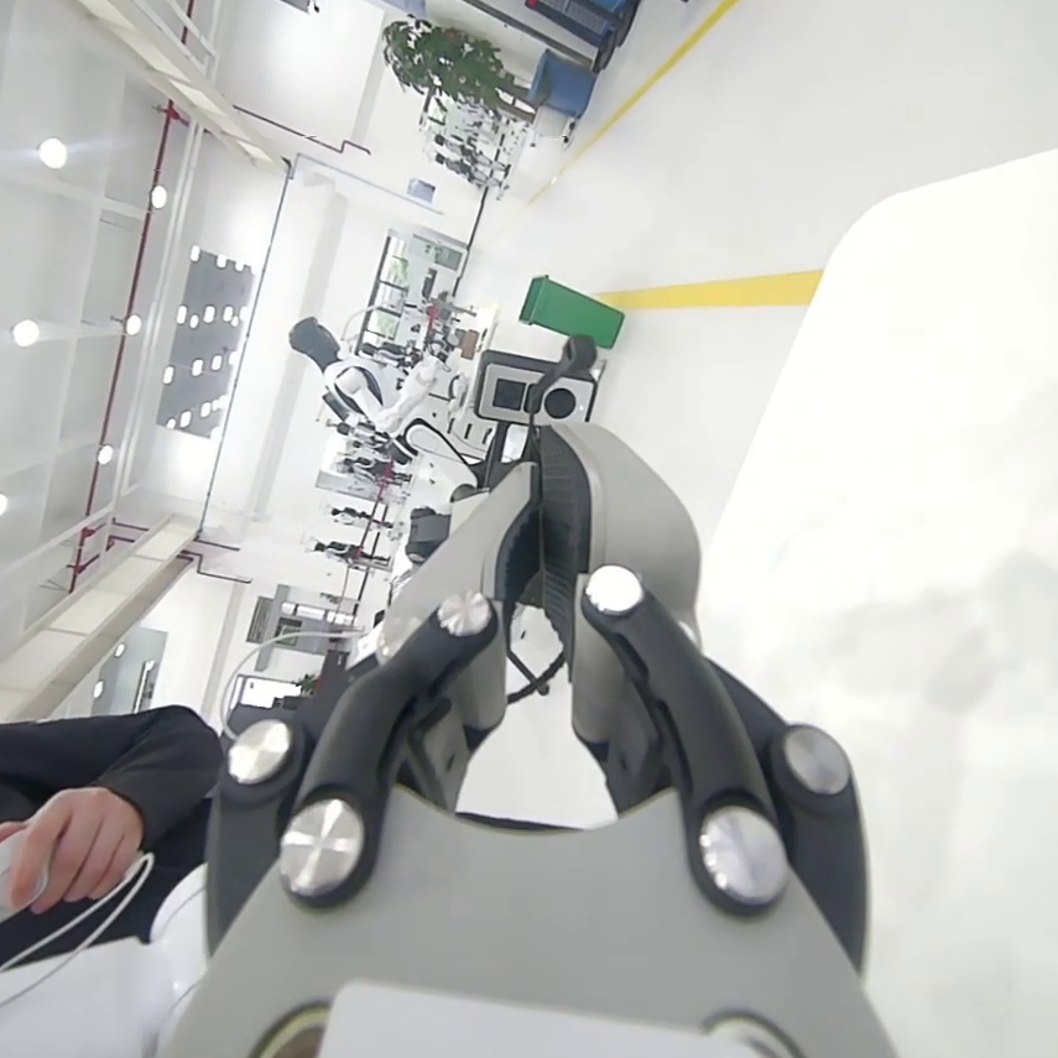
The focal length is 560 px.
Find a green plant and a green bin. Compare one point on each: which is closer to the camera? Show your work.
Green plant: at (432, 58), depth ≈ 499.8 cm
Green bin: at (558, 308), depth ≈ 265.0 cm
Depths: 265.0 < 499.8
Answer: green bin
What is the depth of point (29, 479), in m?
5.63
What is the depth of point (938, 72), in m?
1.34
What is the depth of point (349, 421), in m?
2.86
